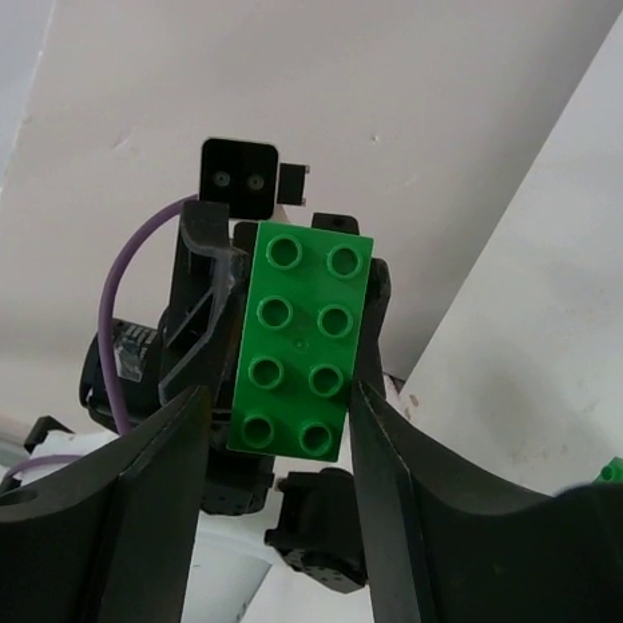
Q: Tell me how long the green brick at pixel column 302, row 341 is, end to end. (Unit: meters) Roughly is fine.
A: Approximately 0.06 m.
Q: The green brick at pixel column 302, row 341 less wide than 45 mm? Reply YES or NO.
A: YES
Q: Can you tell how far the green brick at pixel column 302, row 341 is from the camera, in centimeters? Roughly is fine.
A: The camera is 14 cm from the green brick at pixel column 302, row 341.
